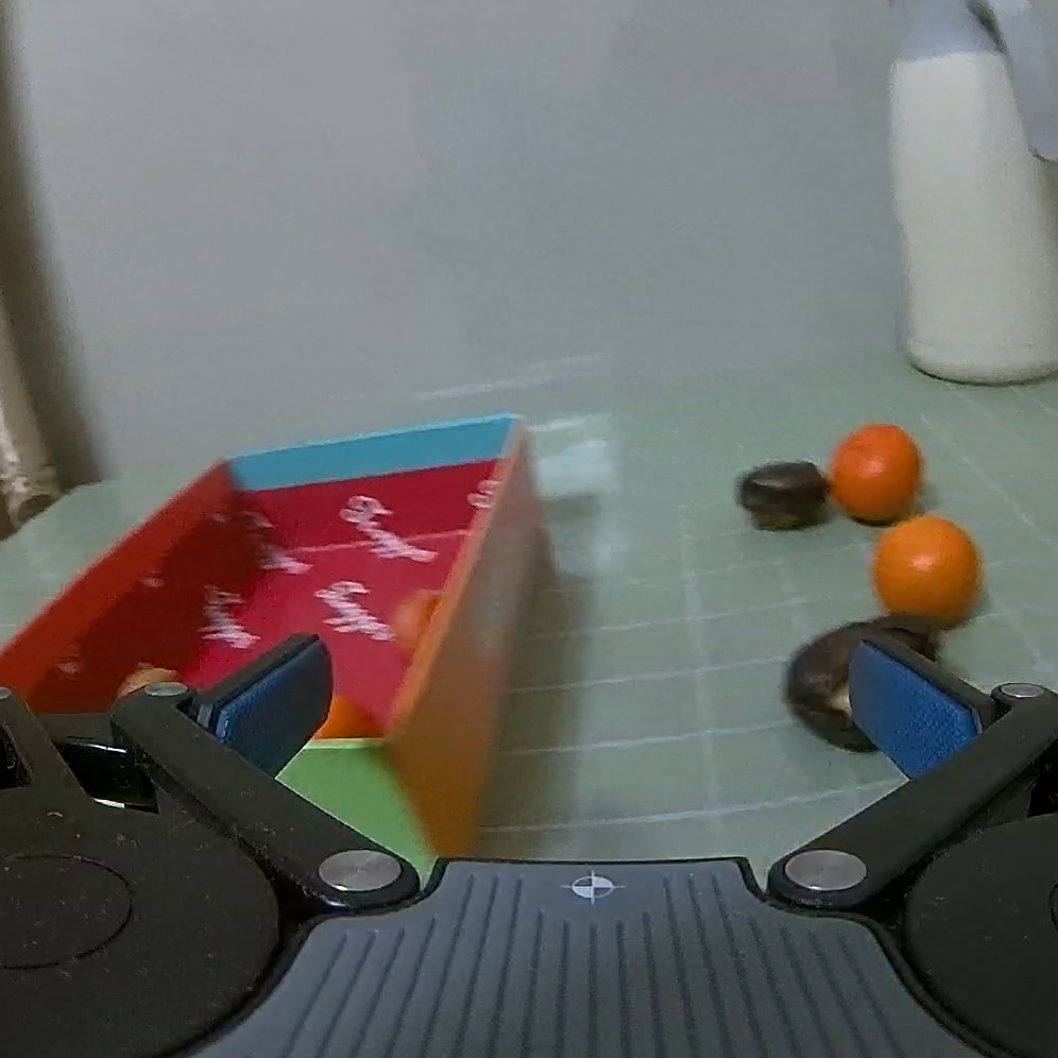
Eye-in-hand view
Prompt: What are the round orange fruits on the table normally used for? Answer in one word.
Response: Eating

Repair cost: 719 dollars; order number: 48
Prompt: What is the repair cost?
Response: 719 dollars

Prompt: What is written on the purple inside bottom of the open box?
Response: The bottom is red, not purple

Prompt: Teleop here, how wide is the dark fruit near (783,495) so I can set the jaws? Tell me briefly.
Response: Looks like 0.040 meters.

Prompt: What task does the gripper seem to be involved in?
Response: Sorting items into a box

